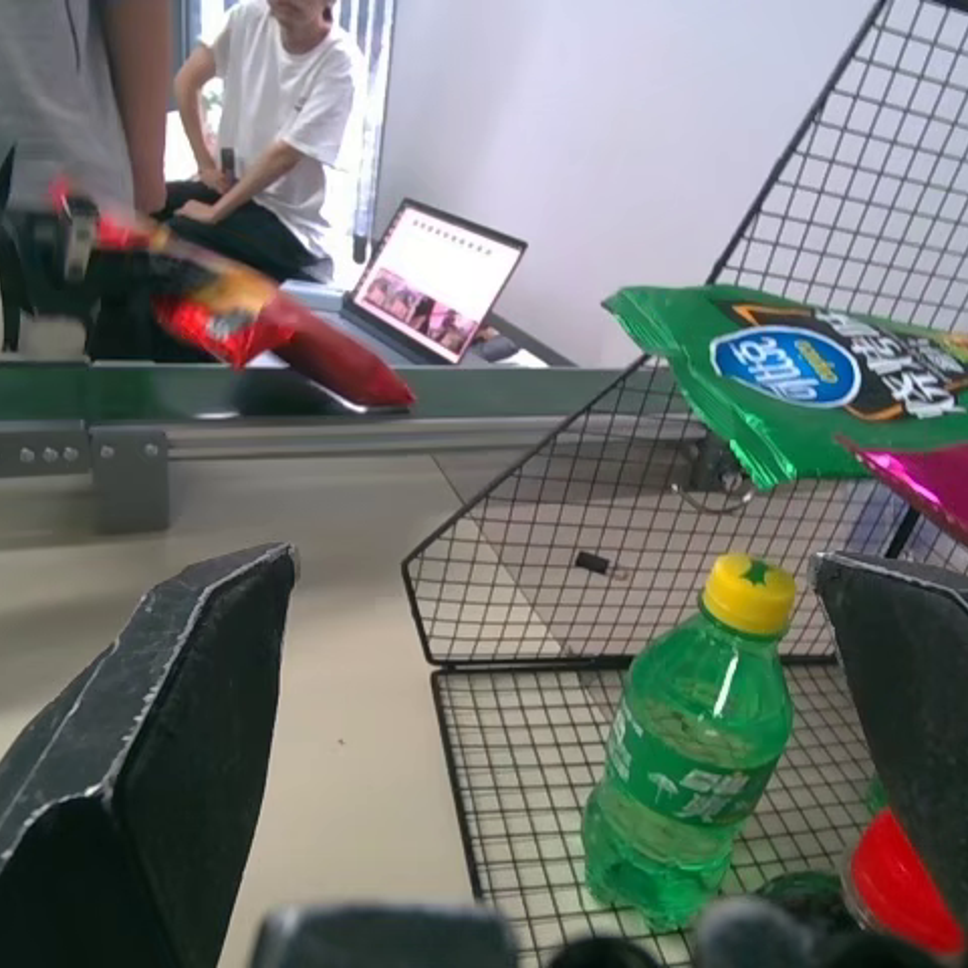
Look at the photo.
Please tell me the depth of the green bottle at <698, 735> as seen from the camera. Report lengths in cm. I'd say 27.6 centimeters.
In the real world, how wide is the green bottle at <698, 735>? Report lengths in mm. Around 58 millimeters across.
